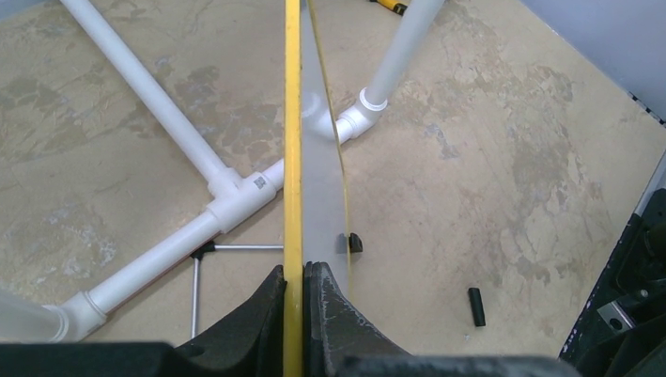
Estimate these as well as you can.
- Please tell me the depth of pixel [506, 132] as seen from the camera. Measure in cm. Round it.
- ~57 centimeters
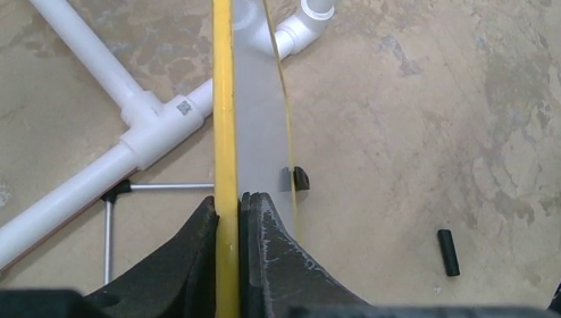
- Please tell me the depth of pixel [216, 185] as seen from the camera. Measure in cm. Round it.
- ~13 centimeters
